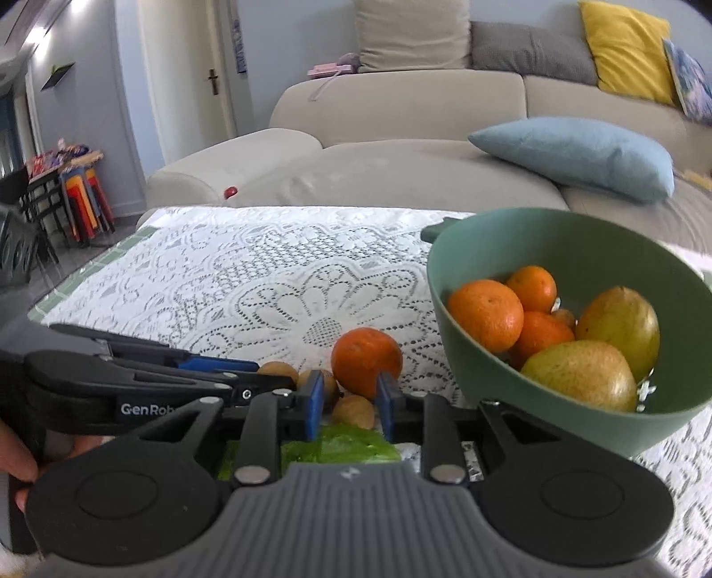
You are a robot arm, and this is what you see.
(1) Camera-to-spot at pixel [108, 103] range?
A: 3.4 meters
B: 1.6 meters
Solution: B: 1.6 meters
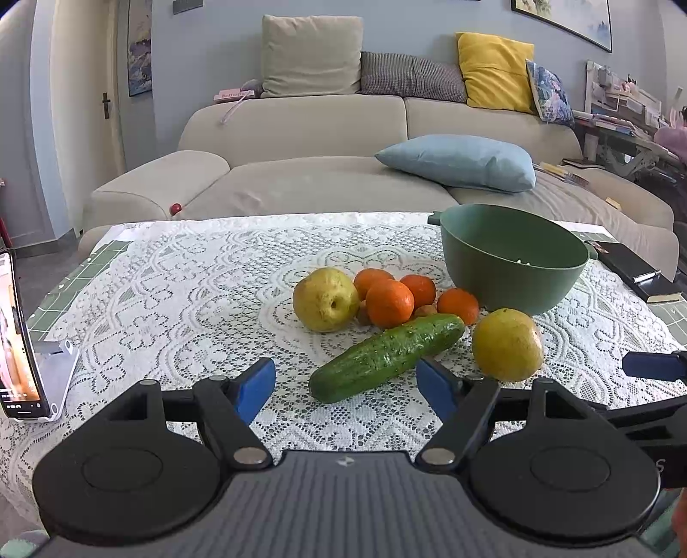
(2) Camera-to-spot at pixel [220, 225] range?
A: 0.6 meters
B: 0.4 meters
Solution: A: 0.6 meters
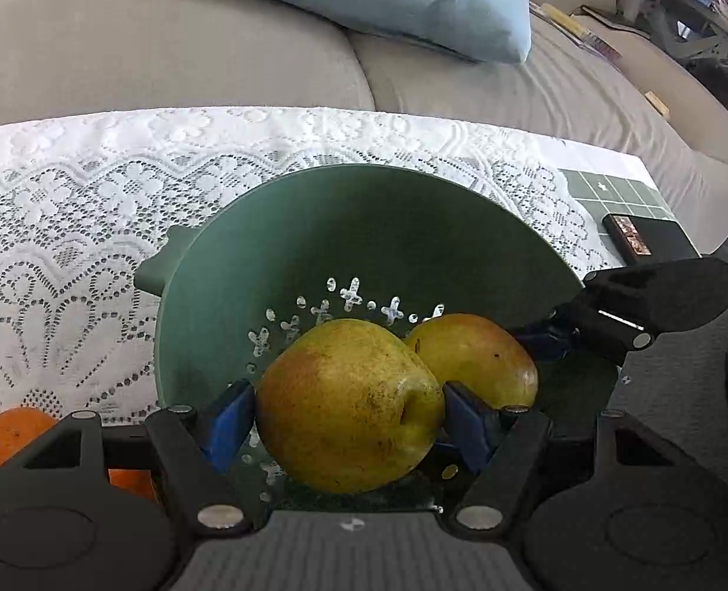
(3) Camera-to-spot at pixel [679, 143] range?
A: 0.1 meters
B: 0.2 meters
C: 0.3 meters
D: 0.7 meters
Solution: D: 0.7 meters
